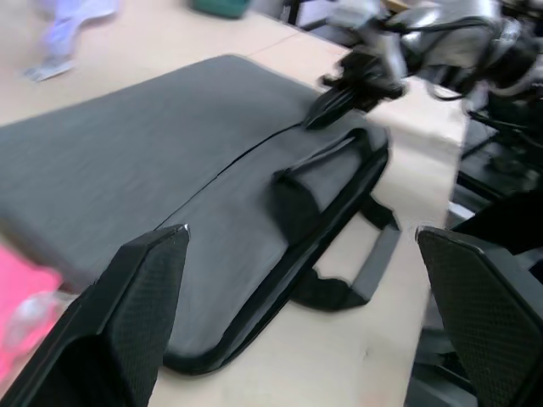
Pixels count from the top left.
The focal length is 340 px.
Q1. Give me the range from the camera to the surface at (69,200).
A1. 23.0 centimeters

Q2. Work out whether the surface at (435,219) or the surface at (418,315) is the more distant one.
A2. The surface at (435,219)

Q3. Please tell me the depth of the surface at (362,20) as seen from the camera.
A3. 32.4 centimeters

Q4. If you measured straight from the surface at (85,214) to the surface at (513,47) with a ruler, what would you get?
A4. 41.9 centimeters

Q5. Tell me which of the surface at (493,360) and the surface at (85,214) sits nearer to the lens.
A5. The surface at (493,360)

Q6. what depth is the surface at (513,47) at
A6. 33.2 centimeters

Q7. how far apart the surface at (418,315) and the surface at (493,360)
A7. 19.7 centimeters

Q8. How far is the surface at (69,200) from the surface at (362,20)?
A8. 30.5 centimeters

